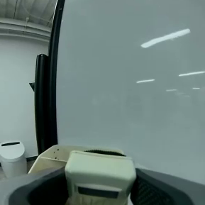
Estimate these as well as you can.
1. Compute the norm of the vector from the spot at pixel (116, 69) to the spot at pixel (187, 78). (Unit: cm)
Straight line: 12 cm.
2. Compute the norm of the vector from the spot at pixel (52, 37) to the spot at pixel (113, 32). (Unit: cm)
Straight line: 12 cm.
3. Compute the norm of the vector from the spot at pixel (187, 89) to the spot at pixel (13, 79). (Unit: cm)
Straight line: 239 cm.
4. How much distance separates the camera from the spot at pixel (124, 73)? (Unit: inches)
Its depth is about 7 in.
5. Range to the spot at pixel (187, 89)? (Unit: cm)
Estimated at 16 cm.
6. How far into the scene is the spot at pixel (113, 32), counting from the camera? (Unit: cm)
Around 17 cm.
